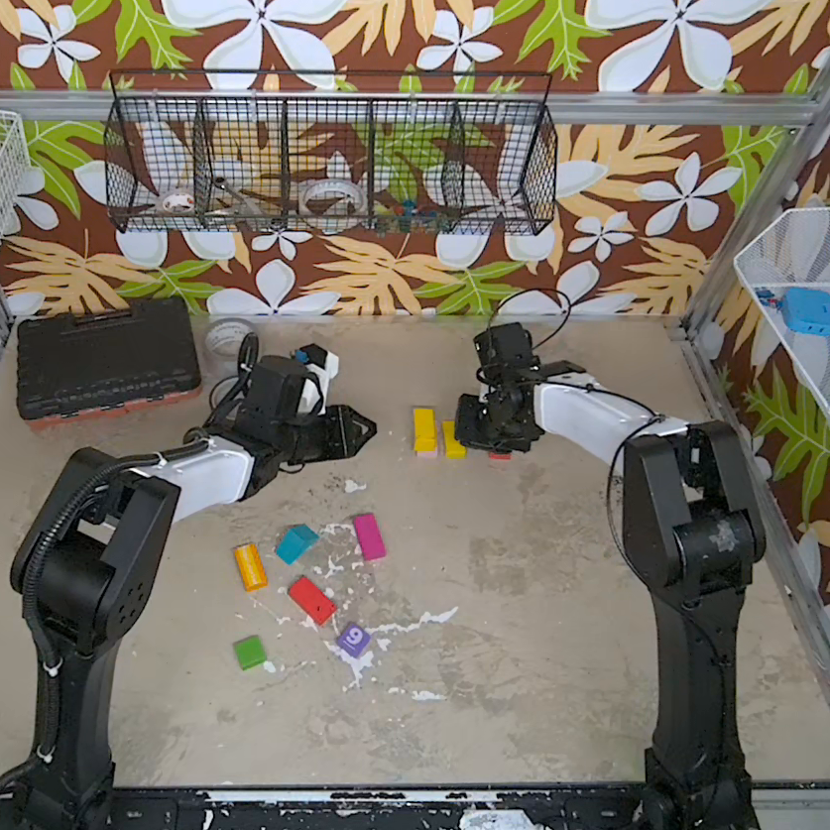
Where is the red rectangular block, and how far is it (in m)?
(304, 590), 0.931 m
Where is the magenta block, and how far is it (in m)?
(365, 525), 0.977 m
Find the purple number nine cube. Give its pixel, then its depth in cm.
(354, 639), 87.6 cm
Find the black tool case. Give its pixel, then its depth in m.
(69, 363), 1.131 m
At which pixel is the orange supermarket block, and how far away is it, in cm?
(250, 561), 94.9 cm
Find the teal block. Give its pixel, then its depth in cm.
(295, 540), 94.8 cm
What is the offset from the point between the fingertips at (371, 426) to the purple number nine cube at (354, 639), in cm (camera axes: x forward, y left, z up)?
-10.0, 2.9, -25.1
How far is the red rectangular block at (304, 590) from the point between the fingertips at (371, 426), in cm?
23.0
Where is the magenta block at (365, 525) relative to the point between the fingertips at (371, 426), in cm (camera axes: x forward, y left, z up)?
0.1, 0.8, -13.2
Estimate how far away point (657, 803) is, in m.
0.670
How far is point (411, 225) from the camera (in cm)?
95.5
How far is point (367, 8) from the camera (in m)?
0.866
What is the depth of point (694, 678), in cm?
62.1
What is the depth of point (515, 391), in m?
0.806
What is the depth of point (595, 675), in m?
0.863
